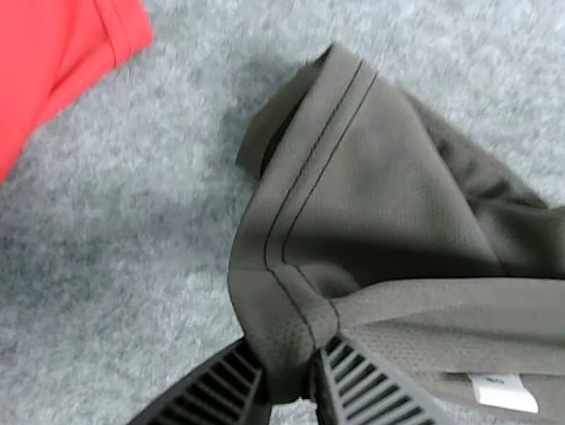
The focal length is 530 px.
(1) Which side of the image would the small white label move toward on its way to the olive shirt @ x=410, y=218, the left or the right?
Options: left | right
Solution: left
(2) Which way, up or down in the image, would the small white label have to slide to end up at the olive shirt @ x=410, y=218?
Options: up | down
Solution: up
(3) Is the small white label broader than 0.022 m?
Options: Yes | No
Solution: No
